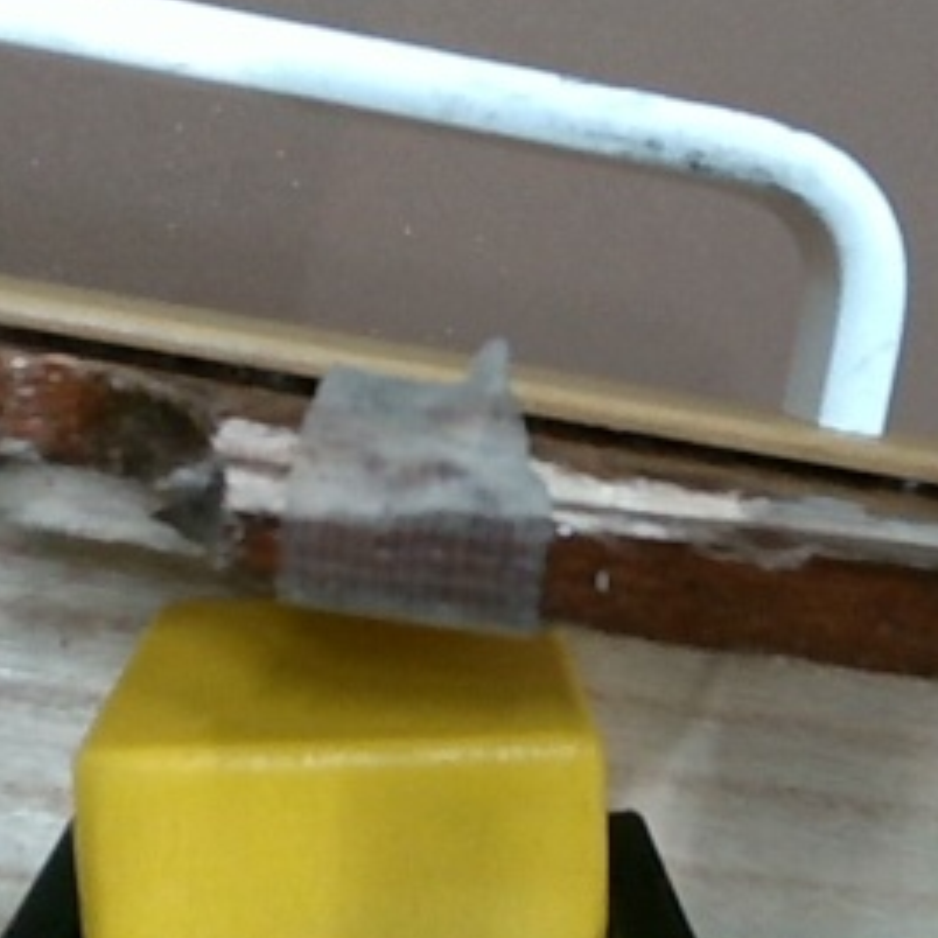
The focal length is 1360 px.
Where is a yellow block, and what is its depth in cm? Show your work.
Pixel: (337, 813)
Edge pixels: (85, 908), (603, 908)
Size in the image = 603 - 85 = 518 px
Real size ~ 4.7 cm
Depth = focal length * real size / size in the image = 1360 * 4.7 / 518 = 12.3 cm
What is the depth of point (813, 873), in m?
0.178
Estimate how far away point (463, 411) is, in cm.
10.8
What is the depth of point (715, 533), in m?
0.103
